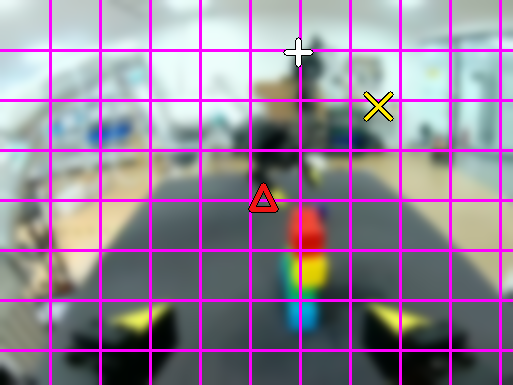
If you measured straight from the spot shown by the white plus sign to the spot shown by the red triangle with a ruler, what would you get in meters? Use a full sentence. The spot shown by the white plus sign and the spot shown by the red triangle are 4.12 m apart.
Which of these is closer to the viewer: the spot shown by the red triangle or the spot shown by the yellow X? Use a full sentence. In the depth comparison of the spot shown by the red triangle and the spot shown by the yellow X, the closer one is the spot shown by the red triangle.
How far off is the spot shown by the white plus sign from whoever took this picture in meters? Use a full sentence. The camera depth at the spot shown by the white plus sign is 3.93 m.
